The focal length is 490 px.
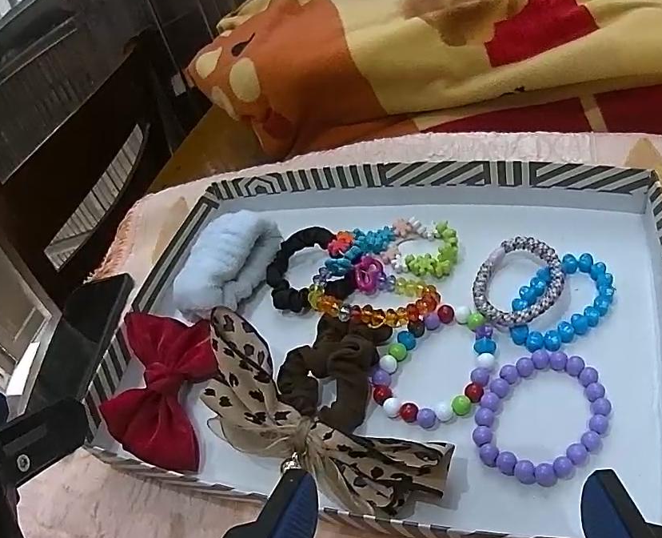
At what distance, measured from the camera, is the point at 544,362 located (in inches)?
8.71

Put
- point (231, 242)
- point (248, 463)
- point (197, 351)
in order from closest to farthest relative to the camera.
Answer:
point (248, 463)
point (197, 351)
point (231, 242)

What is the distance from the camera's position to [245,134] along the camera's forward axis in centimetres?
54.2

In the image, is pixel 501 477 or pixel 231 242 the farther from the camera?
pixel 231 242

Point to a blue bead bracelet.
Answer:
[566, 302]

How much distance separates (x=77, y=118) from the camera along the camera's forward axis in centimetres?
49.6

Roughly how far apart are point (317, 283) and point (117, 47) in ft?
2.073

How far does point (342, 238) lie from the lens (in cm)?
31.3

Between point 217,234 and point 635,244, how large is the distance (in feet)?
0.867

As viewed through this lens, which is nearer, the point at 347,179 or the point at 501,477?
the point at 501,477

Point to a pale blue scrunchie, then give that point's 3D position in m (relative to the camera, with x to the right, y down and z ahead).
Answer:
(226, 262), at (-0.066, -0.006, 0.309)

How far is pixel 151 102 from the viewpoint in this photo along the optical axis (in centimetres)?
69.9

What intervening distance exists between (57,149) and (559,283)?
0.505 m

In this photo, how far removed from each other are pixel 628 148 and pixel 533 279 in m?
0.136

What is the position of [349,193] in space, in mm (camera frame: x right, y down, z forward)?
(12, -54, 353)

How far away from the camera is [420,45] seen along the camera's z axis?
330mm

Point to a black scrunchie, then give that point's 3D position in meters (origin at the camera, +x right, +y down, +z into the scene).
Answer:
(294, 270), at (-0.025, 0.001, 0.335)

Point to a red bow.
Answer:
[162, 382]

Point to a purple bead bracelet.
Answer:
(542, 418)

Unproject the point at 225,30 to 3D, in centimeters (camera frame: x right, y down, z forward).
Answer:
(-13.4, -27.7, 52.2)

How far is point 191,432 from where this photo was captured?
10.15 inches

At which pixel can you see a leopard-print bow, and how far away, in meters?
[246,378], 0.239 meters

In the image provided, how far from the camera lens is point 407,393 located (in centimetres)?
24.2
